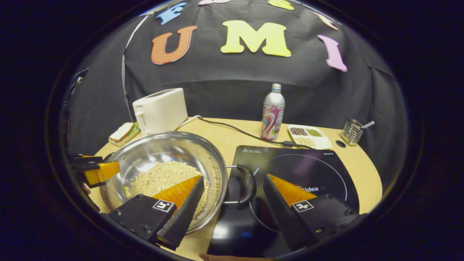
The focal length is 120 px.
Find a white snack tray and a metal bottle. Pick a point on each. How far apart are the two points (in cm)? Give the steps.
White snack tray: pixel (308, 132), depth ≈ 40.3 cm
Metal bottle: pixel (273, 112), depth ≈ 32.4 cm
Offset across the image ≈ 19.7 cm
Depth offset = 40.3 - 32.4 = 7.9 cm
Straight-line distance = √(offset across the image² + depth offset²) = √(19.7² + 7.9²) = 21.2 cm
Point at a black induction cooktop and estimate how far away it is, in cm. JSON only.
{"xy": [308, 170], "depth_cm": 18.9}
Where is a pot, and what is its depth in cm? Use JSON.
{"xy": [163, 148], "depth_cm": 24.7}
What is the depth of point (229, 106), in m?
0.610
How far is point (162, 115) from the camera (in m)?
0.329
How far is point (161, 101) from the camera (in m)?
0.311
